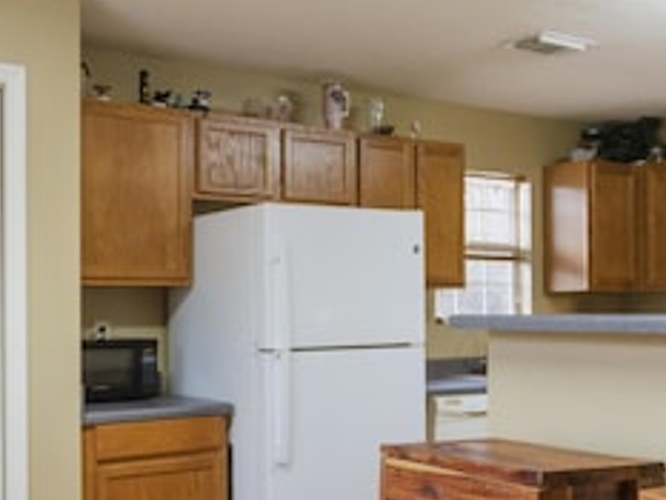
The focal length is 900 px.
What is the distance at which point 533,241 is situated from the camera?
5960 millimetres

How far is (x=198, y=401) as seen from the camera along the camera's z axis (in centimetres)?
378

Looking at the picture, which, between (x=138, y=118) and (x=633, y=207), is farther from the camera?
(x=633, y=207)

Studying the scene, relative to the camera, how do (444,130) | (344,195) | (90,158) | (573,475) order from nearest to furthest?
(573,475) → (90,158) → (344,195) → (444,130)

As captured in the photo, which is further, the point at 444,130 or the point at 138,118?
the point at 444,130

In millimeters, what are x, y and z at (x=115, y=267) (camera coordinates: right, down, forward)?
(-904, 72, 3652)

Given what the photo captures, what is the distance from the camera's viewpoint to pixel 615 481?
199cm

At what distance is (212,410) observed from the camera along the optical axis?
11.9 ft

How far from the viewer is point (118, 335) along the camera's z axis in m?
4.00

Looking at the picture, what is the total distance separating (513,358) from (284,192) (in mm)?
1950

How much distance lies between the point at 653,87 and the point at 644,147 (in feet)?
2.33

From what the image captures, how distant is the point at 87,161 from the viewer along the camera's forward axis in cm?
359

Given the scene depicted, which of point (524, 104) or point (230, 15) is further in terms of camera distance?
point (524, 104)

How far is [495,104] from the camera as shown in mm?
5598

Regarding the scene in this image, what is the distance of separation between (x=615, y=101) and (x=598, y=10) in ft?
5.98

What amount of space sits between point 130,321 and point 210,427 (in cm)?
73

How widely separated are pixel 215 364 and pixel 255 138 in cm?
105

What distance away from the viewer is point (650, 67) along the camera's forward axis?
4.85 meters

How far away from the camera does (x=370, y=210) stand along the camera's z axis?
4147 millimetres

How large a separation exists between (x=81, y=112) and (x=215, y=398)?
130cm

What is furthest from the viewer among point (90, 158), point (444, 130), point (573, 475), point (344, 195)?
point (444, 130)

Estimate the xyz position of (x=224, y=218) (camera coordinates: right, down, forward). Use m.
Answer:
(-0.47, -0.13, 3.78)

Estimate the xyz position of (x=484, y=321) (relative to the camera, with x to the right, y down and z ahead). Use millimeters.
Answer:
(370, 189, 2383)
